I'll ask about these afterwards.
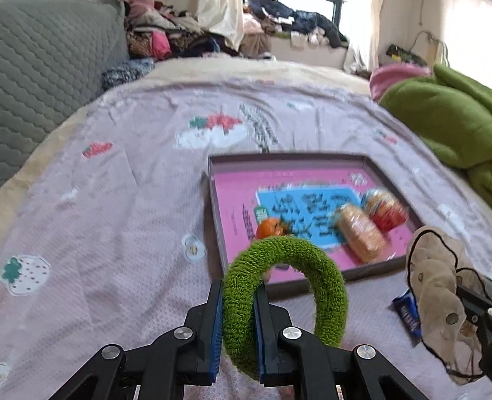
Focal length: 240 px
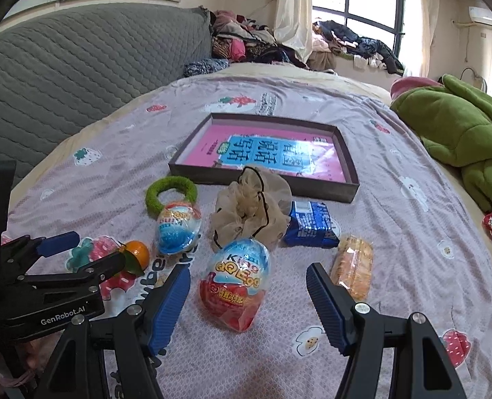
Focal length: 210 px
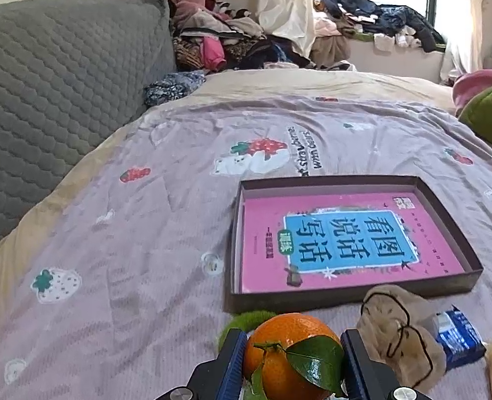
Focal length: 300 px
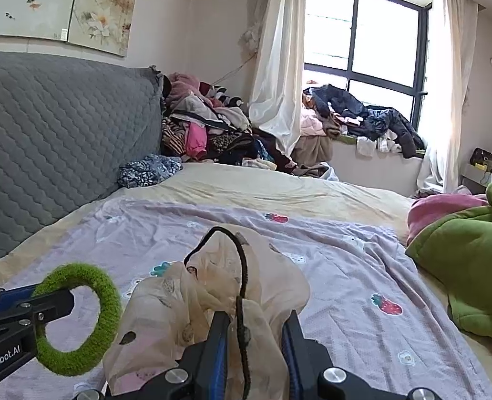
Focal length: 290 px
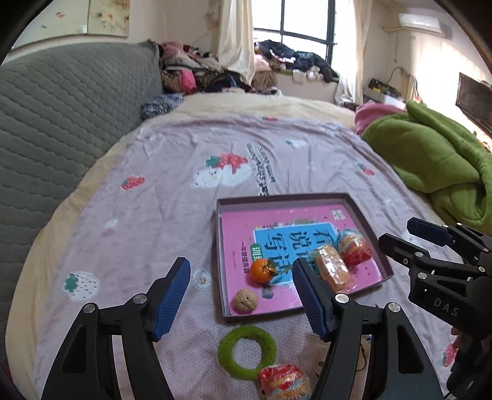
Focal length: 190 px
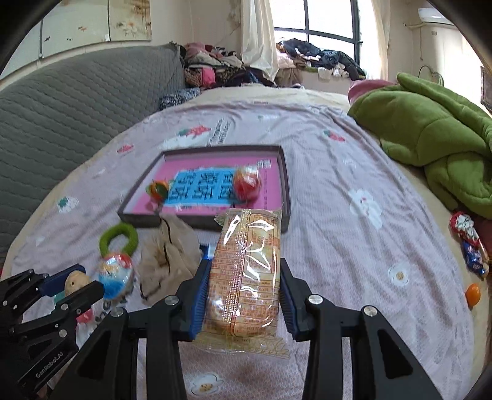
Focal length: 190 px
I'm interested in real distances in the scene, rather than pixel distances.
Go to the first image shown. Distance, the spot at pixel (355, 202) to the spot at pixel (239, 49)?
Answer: 93.9 inches.
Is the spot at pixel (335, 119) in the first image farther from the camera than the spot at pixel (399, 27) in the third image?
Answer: Nope.
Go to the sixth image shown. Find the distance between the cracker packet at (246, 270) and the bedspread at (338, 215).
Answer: 9.6 inches.
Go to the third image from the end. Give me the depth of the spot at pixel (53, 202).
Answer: 33.4 inches.
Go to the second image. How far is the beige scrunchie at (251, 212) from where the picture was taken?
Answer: 9.2 inches.
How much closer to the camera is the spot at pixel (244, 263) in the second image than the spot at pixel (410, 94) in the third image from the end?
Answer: 110.8 inches.
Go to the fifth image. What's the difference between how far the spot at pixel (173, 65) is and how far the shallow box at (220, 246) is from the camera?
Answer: 36.6 inches.
